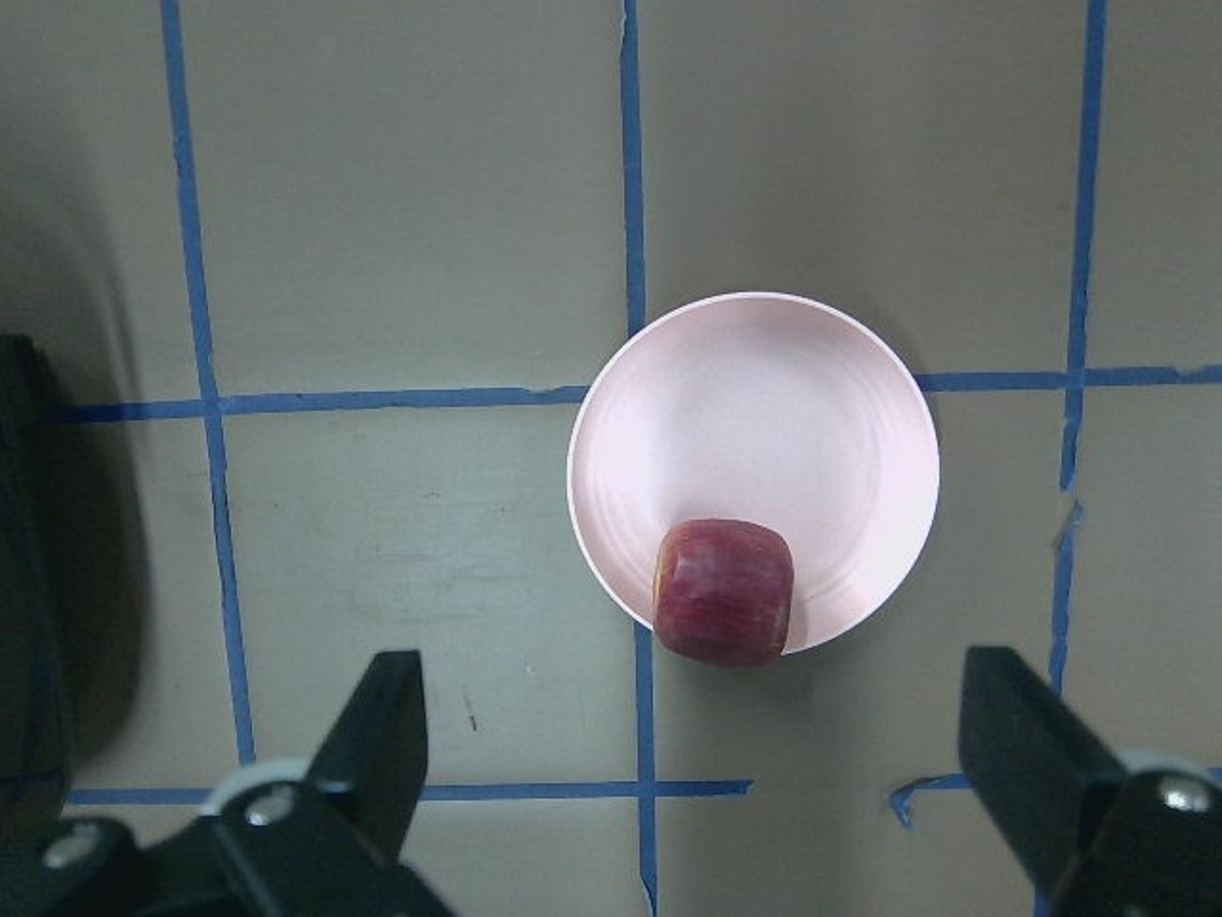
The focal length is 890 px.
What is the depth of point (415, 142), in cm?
46.8
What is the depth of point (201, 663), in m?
0.520
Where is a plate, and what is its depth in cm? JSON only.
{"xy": [760, 409], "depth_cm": 48.6}
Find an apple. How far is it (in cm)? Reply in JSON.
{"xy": [722, 577], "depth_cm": 43.4}
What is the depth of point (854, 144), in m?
0.465
